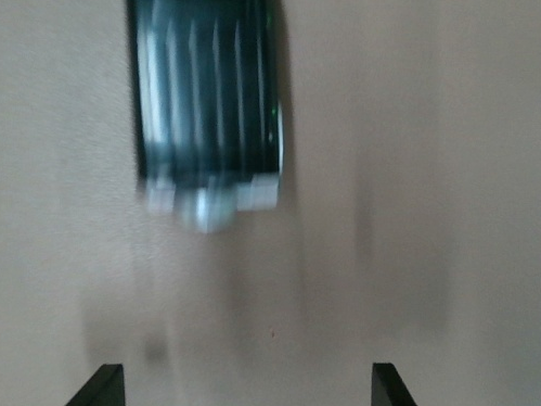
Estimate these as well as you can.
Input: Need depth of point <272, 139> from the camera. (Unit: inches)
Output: About 6.2 inches from the camera.
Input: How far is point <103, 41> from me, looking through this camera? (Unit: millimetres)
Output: Somewhere near 159 millimetres.
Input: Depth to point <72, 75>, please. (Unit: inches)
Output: About 6.2 inches from the camera.
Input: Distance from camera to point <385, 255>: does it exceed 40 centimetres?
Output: No.
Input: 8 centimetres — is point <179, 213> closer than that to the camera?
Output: No.
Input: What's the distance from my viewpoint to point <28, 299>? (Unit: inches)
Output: Close to 6.4 inches.
